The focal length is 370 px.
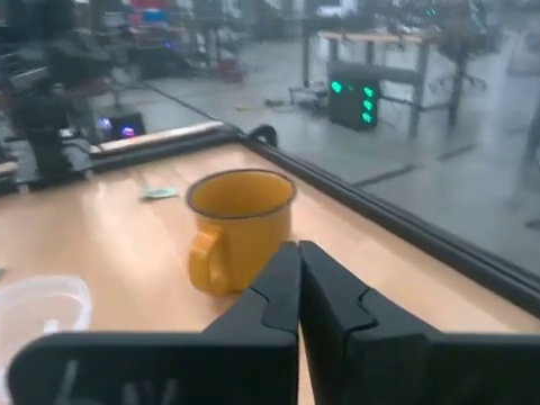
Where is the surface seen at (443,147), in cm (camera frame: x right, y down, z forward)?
(153.3, -48.2, 324.8)

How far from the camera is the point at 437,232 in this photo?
0.43m

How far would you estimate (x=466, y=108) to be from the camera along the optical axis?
12.641 ft

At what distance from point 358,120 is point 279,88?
1.40 m

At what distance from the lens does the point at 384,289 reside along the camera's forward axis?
372 mm

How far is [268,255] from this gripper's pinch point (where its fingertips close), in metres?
0.25

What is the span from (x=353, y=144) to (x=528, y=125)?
5.036 feet

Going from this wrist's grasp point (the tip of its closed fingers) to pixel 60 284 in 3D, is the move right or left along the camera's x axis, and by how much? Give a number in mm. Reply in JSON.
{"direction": "left", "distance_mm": 197}

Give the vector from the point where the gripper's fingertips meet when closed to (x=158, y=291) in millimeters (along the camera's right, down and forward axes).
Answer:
(-125, 75, 269)

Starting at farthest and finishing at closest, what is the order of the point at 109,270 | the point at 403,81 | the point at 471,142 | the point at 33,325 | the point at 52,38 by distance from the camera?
the point at 403,81
the point at 471,142
the point at 52,38
the point at 109,270
the point at 33,325

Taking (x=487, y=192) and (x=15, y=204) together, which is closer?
(x=15, y=204)

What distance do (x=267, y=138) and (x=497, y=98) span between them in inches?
139.84

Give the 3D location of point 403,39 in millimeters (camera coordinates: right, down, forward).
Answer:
(1343, -1641, 3698)

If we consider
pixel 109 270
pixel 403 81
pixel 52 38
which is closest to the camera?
pixel 109 270

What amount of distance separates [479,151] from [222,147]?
10.053ft

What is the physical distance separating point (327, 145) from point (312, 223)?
3040mm

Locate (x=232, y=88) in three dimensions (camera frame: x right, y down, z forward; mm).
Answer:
(-503, -1512, 4810)

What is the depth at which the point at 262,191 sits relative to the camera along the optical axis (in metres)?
0.42

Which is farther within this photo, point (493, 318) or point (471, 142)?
point (471, 142)

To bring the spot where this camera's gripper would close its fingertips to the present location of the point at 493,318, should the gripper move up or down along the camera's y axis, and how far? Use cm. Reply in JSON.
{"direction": "down", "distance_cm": 8.7}

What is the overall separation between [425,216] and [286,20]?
3243 millimetres

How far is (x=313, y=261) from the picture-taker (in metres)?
0.09

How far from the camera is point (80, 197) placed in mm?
585

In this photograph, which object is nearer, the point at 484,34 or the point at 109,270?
the point at 109,270

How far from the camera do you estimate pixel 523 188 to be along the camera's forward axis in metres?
2.53

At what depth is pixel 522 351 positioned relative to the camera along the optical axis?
0.04m

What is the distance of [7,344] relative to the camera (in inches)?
12.07
